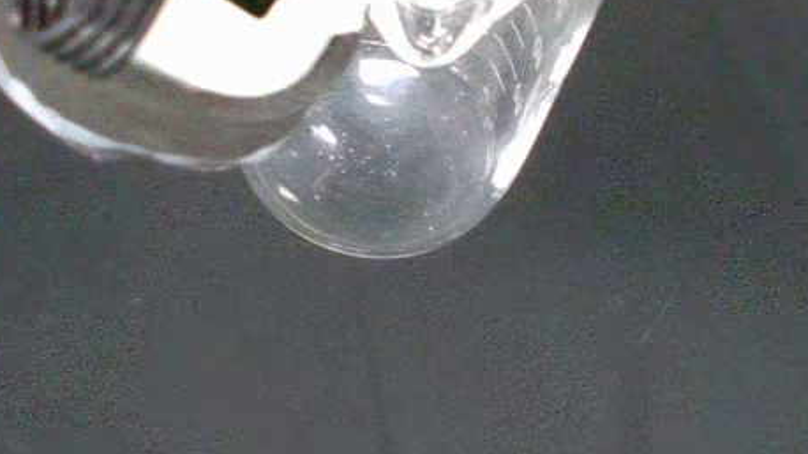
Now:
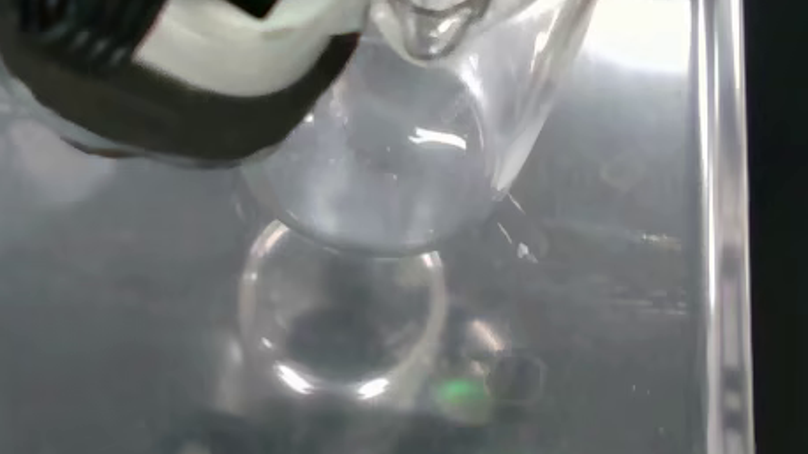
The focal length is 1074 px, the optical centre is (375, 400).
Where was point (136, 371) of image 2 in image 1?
out of view
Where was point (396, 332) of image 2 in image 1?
out of view
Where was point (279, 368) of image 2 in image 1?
out of view
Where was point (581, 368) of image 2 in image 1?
out of view
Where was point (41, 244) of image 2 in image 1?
out of view
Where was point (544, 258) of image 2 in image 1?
out of view
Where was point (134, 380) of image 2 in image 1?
out of view
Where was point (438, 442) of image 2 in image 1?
out of view
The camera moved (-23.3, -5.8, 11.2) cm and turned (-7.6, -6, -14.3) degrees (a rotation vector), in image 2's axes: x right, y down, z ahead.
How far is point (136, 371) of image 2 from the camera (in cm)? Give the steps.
Match in image 1: out of view, so can't triangulate
Depth by eye ≈ 20.8 cm
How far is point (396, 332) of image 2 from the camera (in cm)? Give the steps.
Match in image 1: out of view, so can't triangulate
Depth by eye ≈ 21.5 cm
